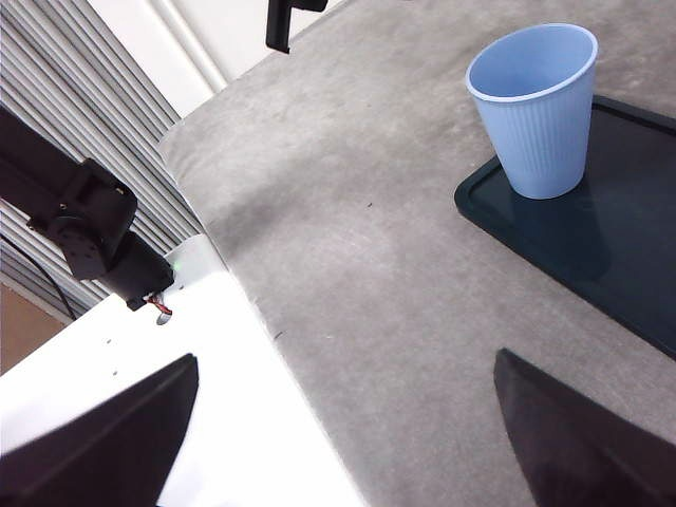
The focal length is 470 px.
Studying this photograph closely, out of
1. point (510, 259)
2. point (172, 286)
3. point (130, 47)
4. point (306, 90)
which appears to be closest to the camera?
point (510, 259)

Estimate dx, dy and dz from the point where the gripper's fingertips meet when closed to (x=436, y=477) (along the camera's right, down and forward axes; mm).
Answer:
(53, 106, 164)

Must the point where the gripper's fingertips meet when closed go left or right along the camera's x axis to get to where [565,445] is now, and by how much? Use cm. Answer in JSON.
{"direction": "right", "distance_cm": 4.0}

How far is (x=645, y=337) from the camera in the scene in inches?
11.19

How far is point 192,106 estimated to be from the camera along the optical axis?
52.35 inches

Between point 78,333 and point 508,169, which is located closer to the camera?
point 508,169

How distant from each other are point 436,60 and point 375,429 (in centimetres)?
44.8

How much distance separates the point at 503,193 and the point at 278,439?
0.264 m

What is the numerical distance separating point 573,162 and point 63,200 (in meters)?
0.410

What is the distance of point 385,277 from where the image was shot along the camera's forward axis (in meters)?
0.402

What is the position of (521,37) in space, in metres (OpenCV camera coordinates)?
(0.126, -0.155, 0.345)

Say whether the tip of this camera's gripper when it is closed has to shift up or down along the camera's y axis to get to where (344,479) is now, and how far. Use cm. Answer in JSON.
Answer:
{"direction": "down", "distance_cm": 11.7}

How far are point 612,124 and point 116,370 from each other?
1.656 feet

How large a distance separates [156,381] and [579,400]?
0.285 ft

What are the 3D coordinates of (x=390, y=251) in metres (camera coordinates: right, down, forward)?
(0.039, 0.000, 0.417)

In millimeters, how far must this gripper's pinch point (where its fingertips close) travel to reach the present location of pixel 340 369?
247

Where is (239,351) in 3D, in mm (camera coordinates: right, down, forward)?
(-94, 87, 418)

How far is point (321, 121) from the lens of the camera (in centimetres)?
60.9

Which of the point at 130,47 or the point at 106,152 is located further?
the point at 106,152

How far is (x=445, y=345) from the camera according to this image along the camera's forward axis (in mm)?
339

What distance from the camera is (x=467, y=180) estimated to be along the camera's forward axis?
0.423 meters

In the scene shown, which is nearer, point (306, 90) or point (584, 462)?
point (584, 462)

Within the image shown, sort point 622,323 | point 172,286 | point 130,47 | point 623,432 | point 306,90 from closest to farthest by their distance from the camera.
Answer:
point 623,432 < point 622,323 < point 172,286 < point 306,90 < point 130,47

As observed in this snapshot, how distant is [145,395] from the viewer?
0.318ft

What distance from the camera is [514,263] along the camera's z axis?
35.7 cm

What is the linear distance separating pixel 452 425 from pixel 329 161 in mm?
336

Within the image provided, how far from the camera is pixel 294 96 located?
0.686 m
